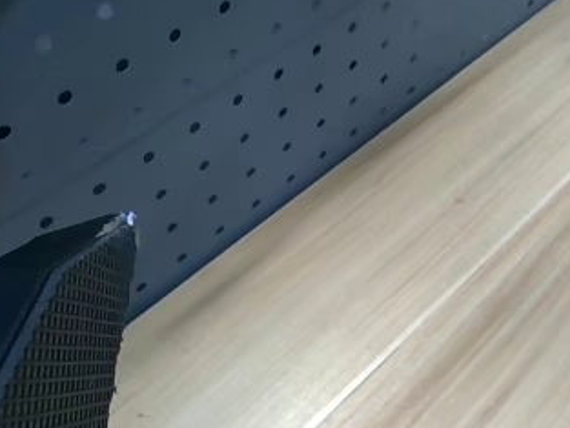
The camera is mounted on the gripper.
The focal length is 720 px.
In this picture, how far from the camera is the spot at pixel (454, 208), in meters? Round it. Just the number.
0.37

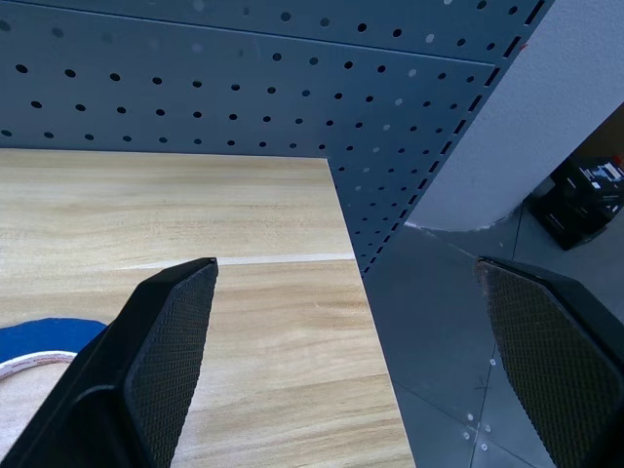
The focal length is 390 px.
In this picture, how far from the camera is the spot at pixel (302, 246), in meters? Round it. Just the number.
0.26

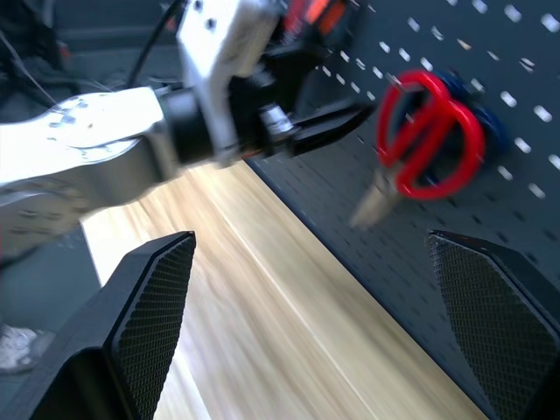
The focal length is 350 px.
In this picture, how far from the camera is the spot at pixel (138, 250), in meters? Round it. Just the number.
0.08

